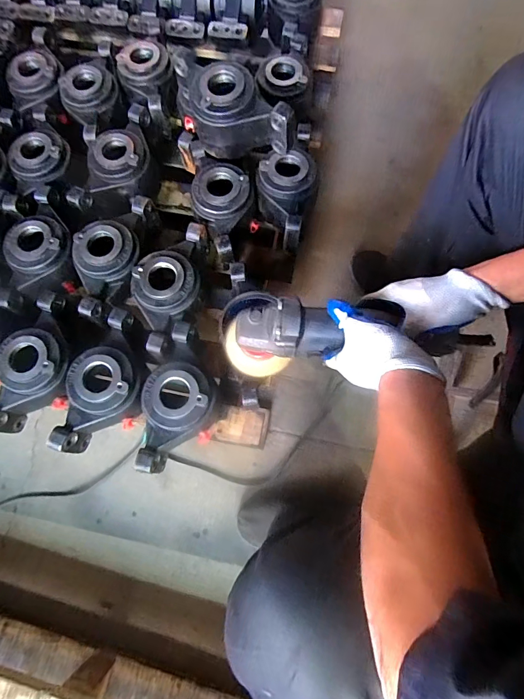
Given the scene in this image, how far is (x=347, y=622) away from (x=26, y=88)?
38.92 inches

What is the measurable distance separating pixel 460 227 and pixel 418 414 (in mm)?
329

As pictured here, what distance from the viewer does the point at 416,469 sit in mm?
287

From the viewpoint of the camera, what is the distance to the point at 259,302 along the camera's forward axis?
0.62 metres

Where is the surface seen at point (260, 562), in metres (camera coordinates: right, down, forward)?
(-0.001, 0.159, 0.287)

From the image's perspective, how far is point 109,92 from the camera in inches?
28.73

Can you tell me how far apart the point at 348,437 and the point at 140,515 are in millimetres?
417

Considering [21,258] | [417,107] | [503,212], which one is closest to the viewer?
[503,212]

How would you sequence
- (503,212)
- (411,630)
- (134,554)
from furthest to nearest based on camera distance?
1. (134,554)
2. (503,212)
3. (411,630)

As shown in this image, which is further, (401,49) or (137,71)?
(401,49)

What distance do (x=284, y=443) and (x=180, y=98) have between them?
67.2cm

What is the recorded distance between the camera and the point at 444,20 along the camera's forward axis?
105.9 cm

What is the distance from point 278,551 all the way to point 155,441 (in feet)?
1.08

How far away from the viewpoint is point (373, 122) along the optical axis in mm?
949

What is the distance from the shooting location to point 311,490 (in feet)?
2.31

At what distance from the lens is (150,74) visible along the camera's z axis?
738mm

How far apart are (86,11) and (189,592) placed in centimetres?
118.3

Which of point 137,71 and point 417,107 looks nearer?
point 137,71

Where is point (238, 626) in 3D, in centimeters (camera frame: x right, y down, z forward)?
(-1.7, 19.6, 27.3)

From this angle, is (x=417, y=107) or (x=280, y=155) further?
(x=417, y=107)

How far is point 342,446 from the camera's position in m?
0.74

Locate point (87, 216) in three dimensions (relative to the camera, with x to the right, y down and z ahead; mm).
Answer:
(-322, -246, 710)

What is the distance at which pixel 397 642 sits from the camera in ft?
0.70
